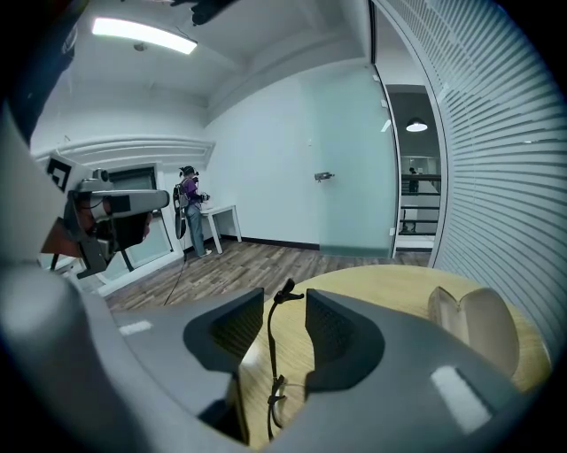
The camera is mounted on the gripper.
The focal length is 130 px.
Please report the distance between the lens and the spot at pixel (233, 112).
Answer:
about 1.86 meters
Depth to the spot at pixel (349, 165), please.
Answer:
about 1.31 meters
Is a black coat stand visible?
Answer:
no
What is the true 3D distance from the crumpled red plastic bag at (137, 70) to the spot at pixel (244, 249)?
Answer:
can't see any crumpled red plastic bag
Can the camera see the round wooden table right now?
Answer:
yes
